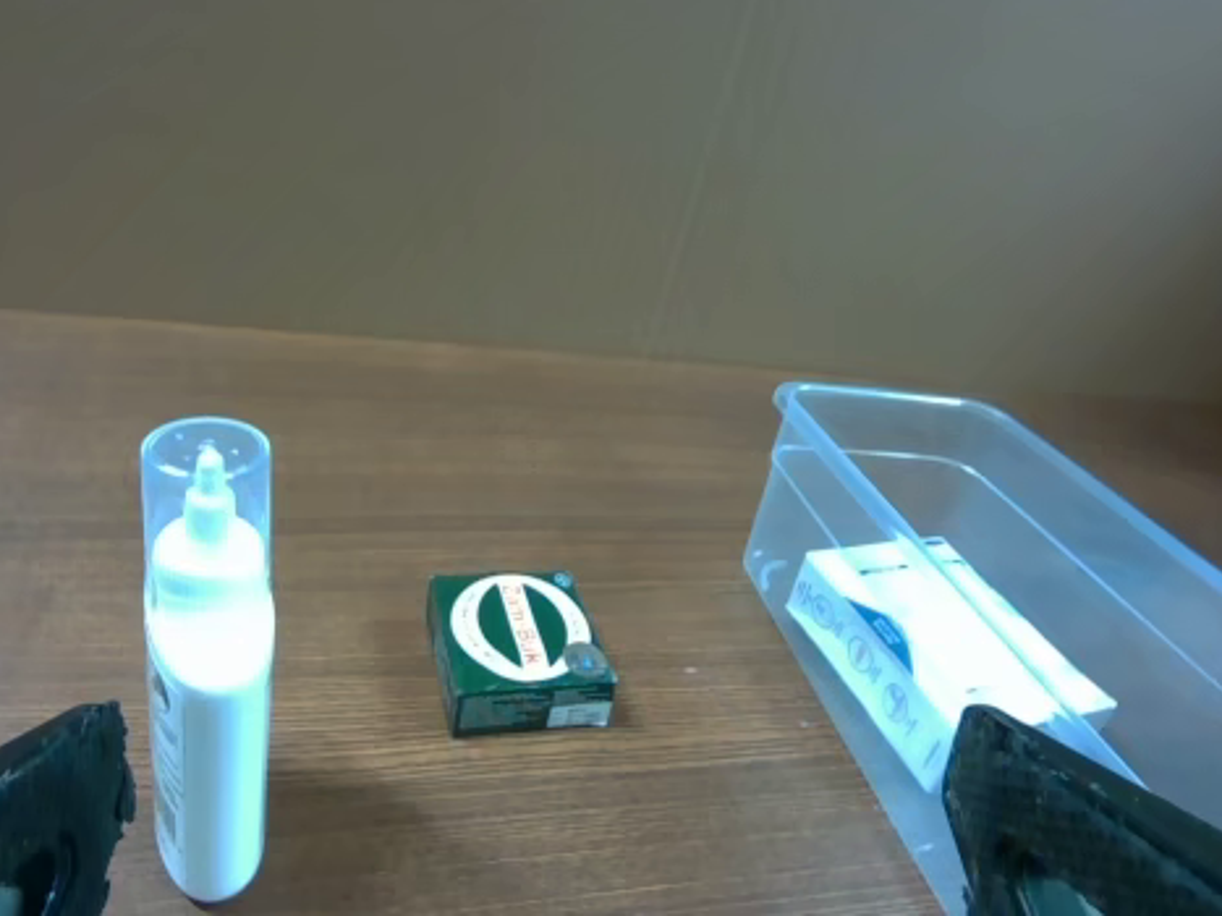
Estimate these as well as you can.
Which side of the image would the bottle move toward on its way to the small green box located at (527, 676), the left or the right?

right

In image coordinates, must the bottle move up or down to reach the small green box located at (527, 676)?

down

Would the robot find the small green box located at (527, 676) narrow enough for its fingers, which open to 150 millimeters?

yes

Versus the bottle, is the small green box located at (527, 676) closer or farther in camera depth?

farther

